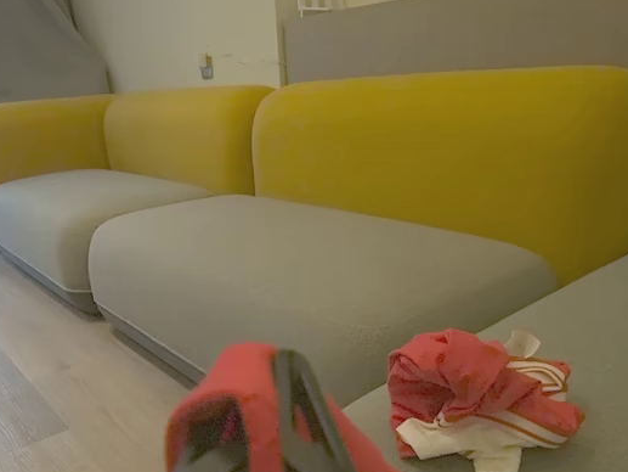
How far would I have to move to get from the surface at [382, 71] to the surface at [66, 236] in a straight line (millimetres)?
1115 mm

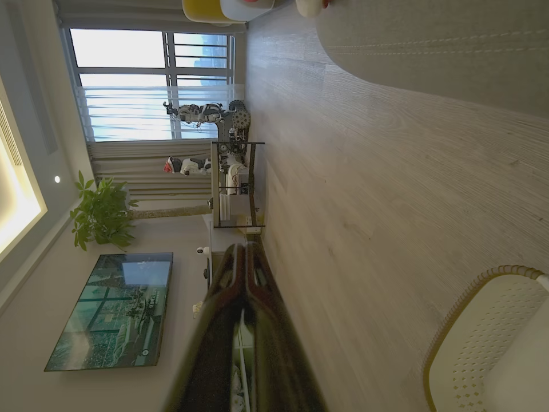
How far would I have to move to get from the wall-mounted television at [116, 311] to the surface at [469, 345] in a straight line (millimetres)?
2664 mm

